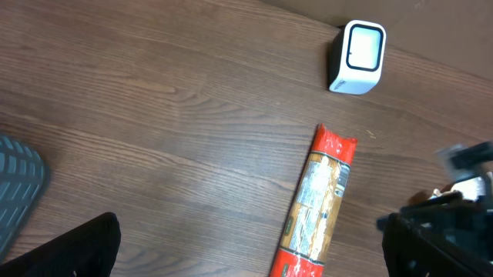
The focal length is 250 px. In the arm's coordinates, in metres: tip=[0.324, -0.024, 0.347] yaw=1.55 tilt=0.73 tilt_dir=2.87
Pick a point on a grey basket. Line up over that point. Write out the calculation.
Grey basket: pixel (25, 173)
Going straight down, the gripper lands at: (203, 206)
Offset right in the image ≈ -0.240 m
Offset up in the image ≈ 0.042 m
Image right, in the arm's axes = (cos(yaw), sin(yaw)) = (cos(1.55), sin(1.55)) = (0.021, 1.000)
Image up, in the arm's axes = (-sin(yaw), cos(yaw)) = (-1.000, 0.021)
Move = offset right * image right + offset up * image up = -0.240 * (0.021, 1.000) + 0.042 * (-1.000, 0.021) = (-0.047, -0.239) m
Goal = tip + move = (0.324, -0.024) + (-0.047, -0.239) = (0.277, -0.263) m
Length of the move = sqrt((-0.047)^2 + (-0.239)^2) = 0.244 m
Lined up before moving (within 0.02 m)? 0.244 >= 0.02, so no
